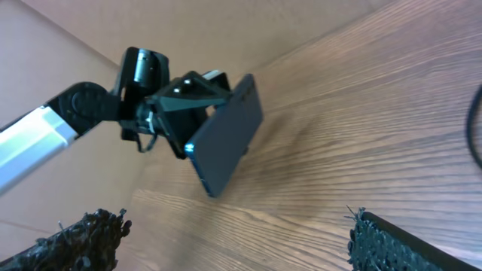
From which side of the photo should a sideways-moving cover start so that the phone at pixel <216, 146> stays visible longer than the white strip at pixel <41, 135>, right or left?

left

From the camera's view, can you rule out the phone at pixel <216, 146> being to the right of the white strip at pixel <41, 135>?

no

